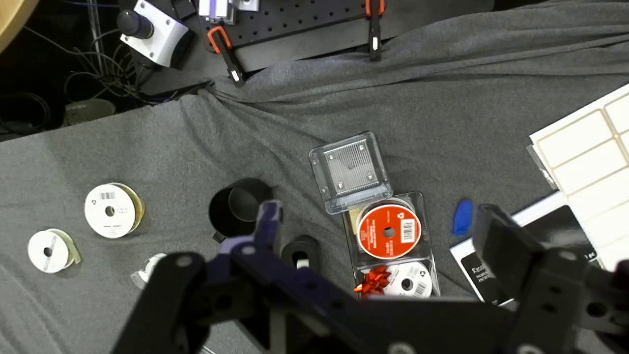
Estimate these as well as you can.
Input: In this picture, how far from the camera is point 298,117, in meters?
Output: Roughly 0.617 meters.
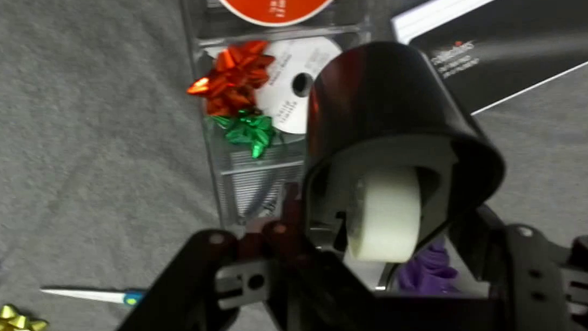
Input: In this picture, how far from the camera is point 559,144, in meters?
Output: Roughly 0.447 meters.
